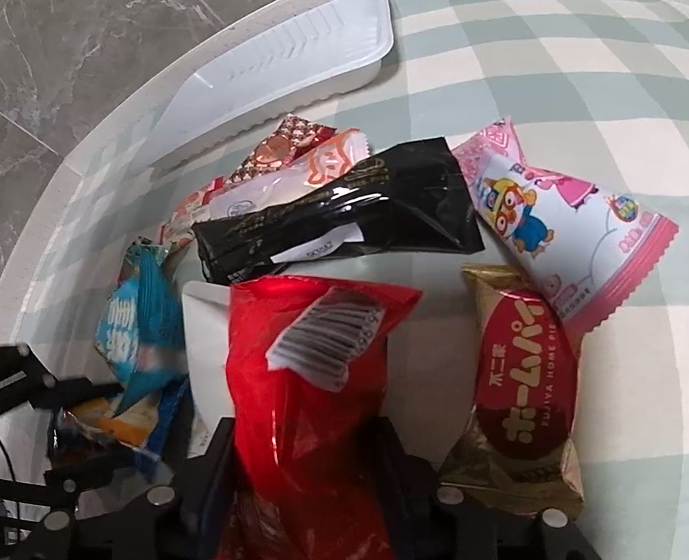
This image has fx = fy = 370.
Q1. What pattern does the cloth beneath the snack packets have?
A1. Green and white checks

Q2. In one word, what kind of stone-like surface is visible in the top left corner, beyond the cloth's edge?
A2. Floor

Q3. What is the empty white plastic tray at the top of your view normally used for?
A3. It is normally used for holding or packaging items such as food.

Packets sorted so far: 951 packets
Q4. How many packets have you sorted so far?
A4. I have sorted 951 packets so far.

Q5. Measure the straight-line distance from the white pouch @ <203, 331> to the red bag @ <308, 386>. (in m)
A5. About 0.073 m.

